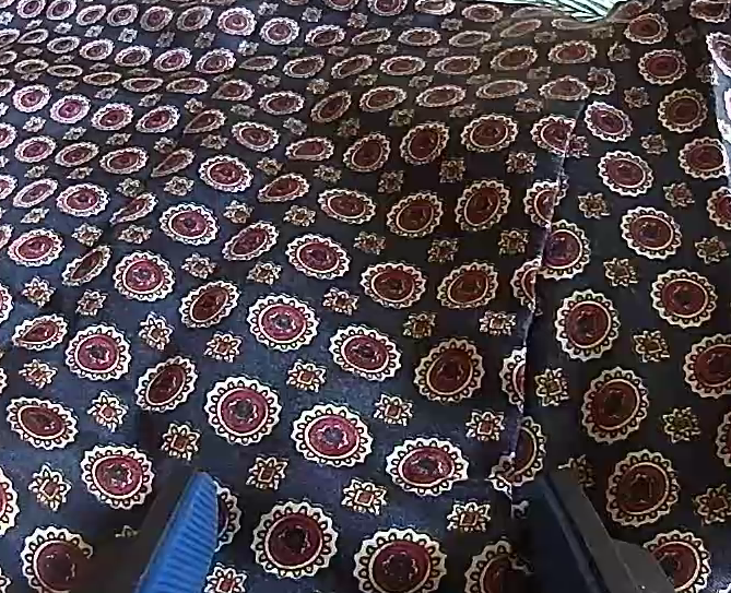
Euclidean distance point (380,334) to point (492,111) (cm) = 8.3
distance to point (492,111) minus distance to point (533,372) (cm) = 5.3
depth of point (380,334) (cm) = 15.0
